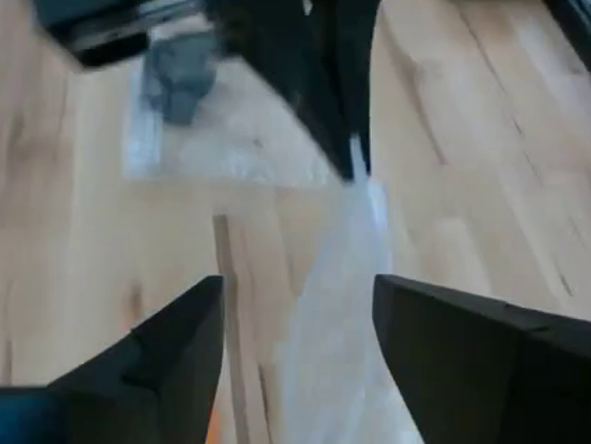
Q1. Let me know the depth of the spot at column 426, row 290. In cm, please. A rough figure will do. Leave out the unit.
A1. 9

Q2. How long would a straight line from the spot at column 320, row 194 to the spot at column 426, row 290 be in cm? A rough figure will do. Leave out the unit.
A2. 23

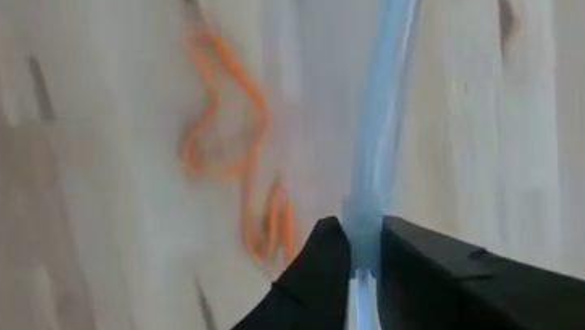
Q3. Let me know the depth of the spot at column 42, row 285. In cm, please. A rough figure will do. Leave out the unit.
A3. 23

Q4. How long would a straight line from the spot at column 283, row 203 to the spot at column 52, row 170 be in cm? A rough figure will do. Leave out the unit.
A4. 11

